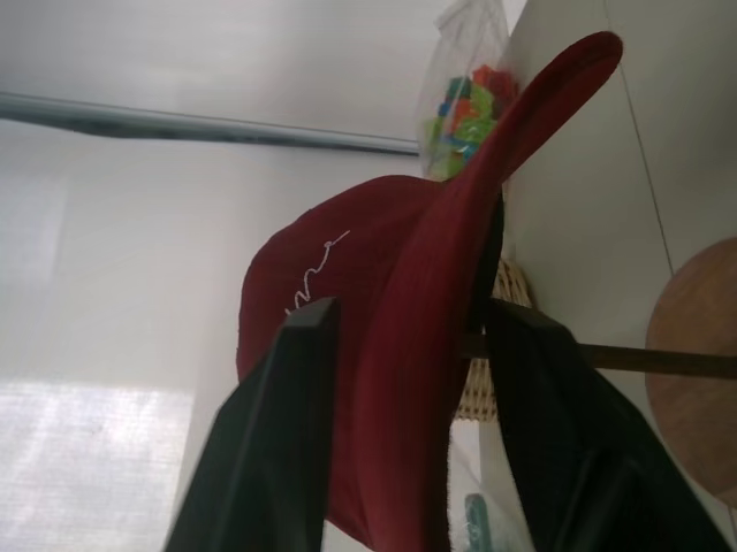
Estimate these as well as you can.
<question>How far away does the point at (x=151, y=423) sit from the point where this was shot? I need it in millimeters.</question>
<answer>781 millimeters</answer>
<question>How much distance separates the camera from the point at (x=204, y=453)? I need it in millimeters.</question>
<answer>65 millimeters</answer>
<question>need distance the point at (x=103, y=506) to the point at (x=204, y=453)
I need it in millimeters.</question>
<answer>846 millimeters</answer>
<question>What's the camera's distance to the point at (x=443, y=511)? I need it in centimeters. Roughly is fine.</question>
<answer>8 centimeters</answer>
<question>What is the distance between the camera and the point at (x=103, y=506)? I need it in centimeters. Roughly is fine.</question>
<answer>72 centimeters</answer>
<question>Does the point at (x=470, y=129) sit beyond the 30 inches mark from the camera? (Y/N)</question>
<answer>N</answer>
